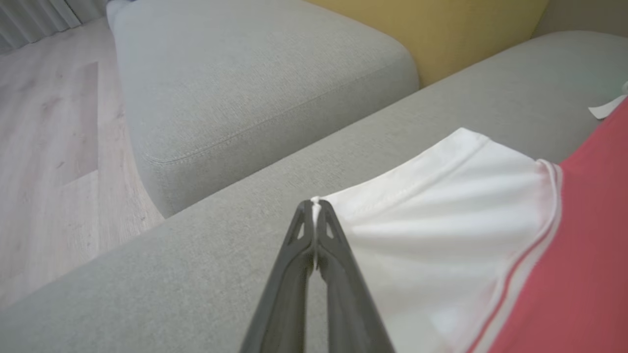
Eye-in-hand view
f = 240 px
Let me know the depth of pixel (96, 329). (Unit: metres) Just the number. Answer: 0.170
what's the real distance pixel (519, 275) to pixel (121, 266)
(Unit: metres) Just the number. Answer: 0.312
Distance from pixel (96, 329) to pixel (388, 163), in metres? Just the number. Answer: 0.275
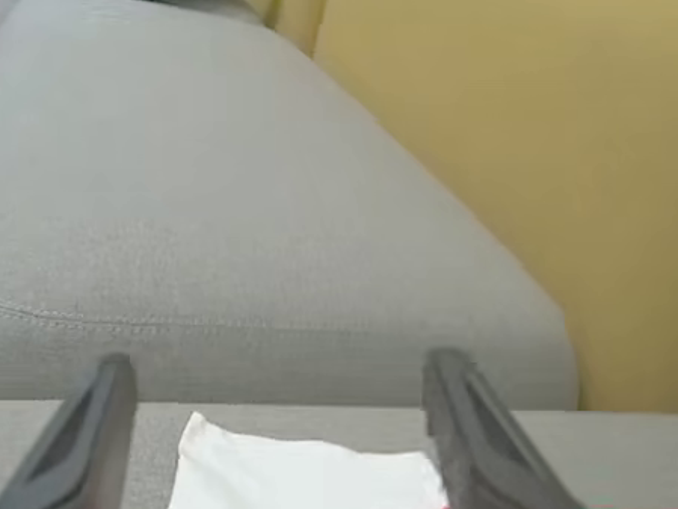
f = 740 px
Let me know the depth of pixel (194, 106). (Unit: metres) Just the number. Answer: 0.869
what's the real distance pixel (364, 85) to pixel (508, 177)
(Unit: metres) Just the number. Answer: 0.482
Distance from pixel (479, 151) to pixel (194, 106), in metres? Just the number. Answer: 0.355
